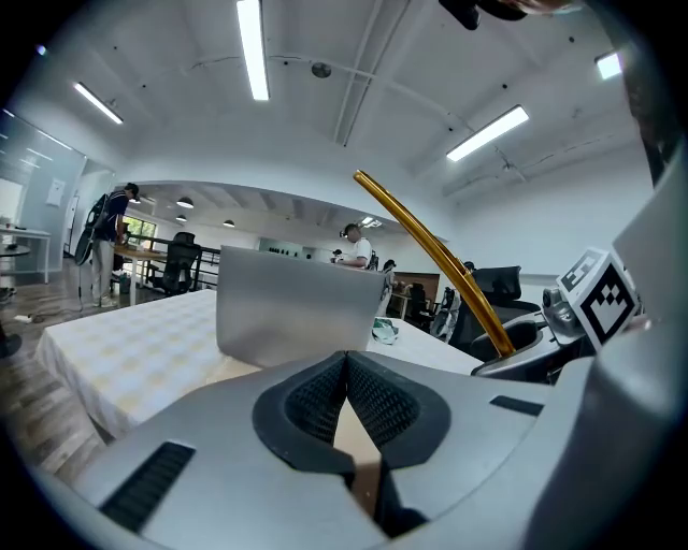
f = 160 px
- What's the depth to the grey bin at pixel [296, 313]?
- about 1.0 ft
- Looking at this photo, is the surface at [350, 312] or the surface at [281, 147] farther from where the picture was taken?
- the surface at [281, 147]
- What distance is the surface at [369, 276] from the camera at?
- about 0.9 ft
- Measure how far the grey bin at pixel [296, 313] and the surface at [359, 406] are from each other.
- about 0.8 ft
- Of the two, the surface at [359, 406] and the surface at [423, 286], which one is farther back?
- the surface at [423, 286]
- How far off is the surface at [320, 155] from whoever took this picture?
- about 9.4 ft
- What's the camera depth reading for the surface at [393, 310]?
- about 16.5 ft
